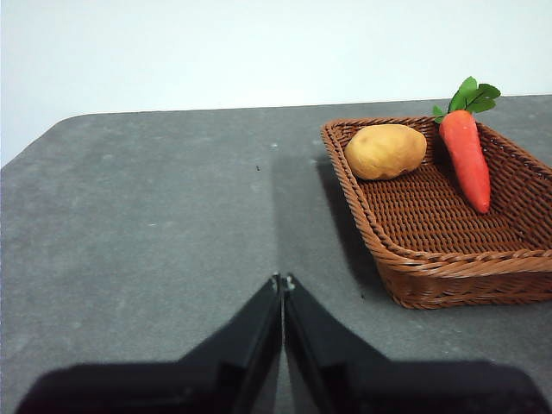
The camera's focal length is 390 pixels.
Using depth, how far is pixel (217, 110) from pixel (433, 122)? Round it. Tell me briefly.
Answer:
Best guess: 40 cm.
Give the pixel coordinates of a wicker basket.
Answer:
(405, 285)
